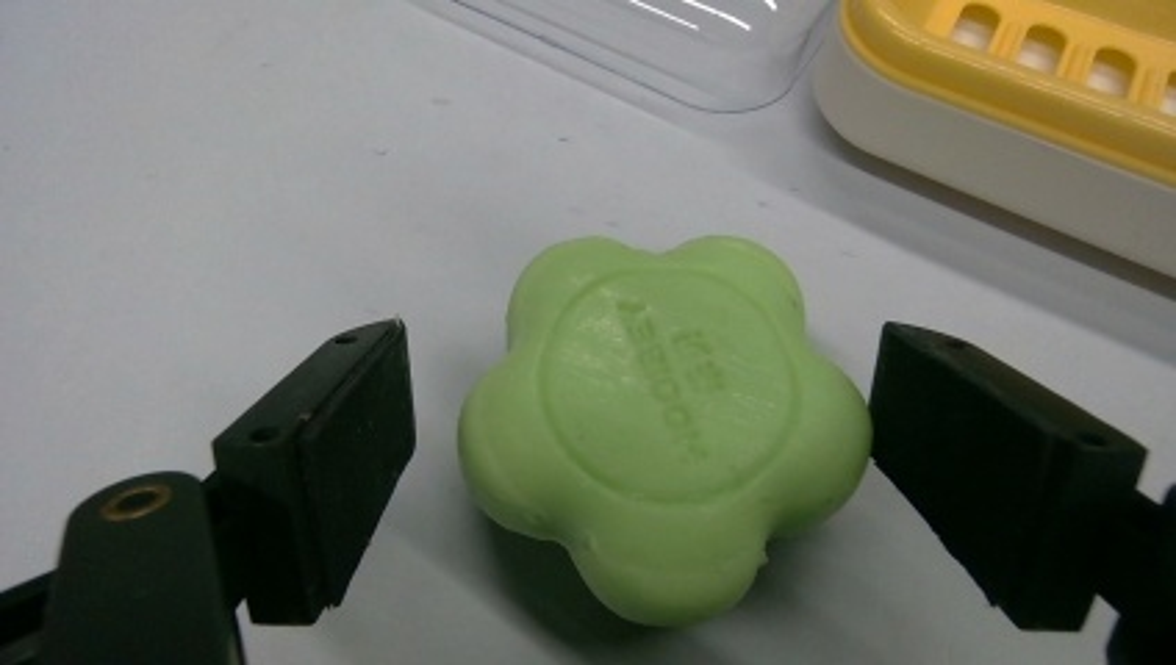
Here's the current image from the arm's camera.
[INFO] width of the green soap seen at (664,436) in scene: 6 centimetres.
